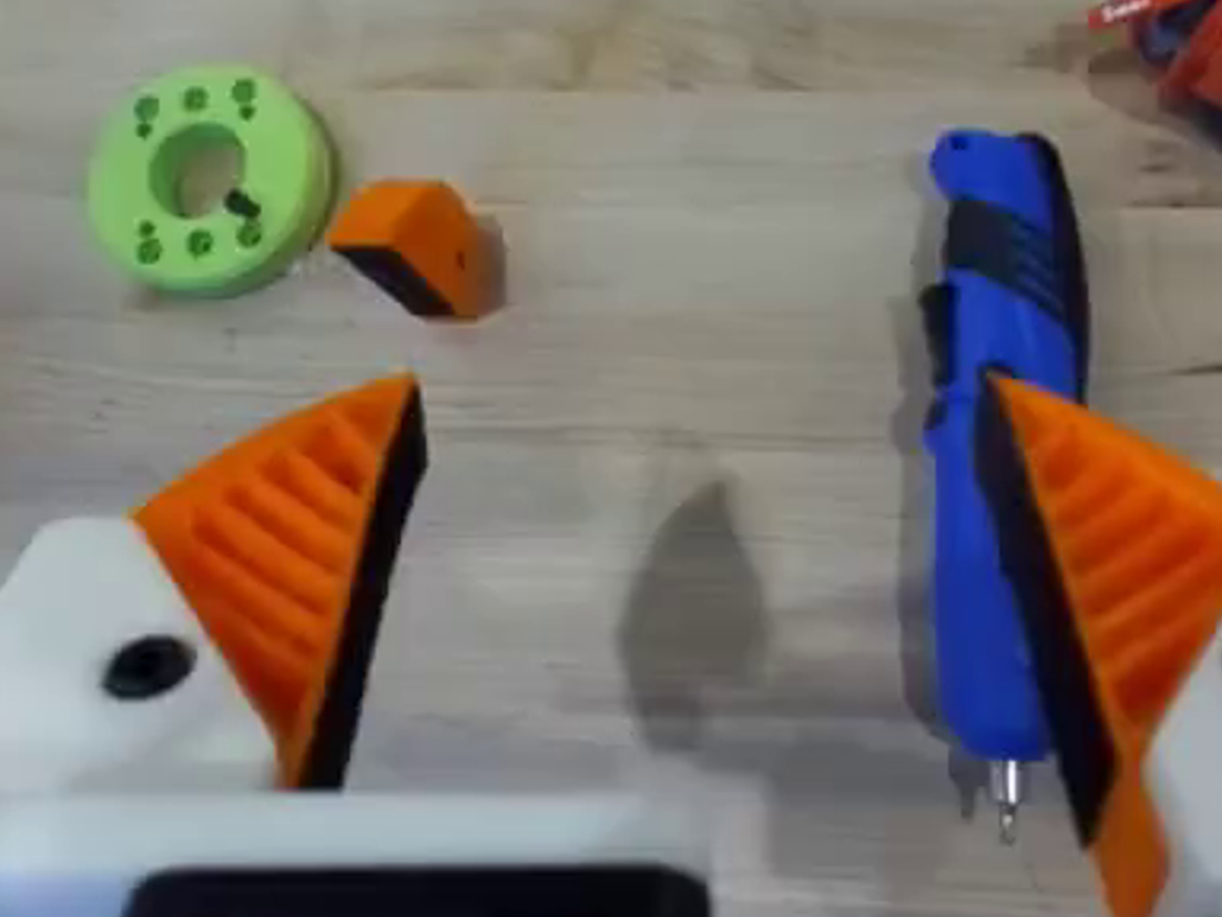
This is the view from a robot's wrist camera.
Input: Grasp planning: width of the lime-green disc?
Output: I'd put it at 8.8cm.
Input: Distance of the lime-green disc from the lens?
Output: I'd say 42.2cm.
